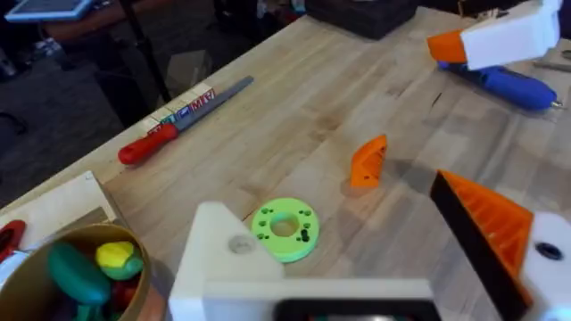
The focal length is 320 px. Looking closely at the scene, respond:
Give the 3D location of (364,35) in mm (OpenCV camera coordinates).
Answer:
(188, -297, 751)

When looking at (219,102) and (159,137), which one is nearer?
(159,137)

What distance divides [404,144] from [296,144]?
6.87 inches

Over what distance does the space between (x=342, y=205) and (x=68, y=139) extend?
2116mm

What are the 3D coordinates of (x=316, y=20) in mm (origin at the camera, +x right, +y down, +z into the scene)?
(86, -367, 834)

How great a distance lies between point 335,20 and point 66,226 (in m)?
0.699

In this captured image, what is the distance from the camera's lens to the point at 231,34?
2686 millimetres

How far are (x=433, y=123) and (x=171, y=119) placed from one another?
0.456 meters

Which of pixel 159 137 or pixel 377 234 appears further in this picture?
pixel 159 137

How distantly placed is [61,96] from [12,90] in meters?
0.458

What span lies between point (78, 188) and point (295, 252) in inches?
12.25

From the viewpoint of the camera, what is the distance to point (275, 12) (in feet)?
7.698

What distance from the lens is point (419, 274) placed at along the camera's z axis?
382mm

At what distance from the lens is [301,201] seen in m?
0.441

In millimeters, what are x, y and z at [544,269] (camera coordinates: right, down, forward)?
(84, 34, 104)

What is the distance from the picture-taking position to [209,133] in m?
0.580

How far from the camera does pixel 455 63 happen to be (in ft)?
2.021

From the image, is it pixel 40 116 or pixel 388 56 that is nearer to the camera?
pixel 388 56

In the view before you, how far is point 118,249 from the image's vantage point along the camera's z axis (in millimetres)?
318

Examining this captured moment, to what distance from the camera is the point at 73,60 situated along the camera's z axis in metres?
2.557

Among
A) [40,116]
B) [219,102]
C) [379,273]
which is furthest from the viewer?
[40,116]

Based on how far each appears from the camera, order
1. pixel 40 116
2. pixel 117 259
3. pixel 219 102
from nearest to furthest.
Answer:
pixel 117 259, pixel 219 102, pixel 40 116

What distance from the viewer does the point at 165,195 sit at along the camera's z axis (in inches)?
19.44
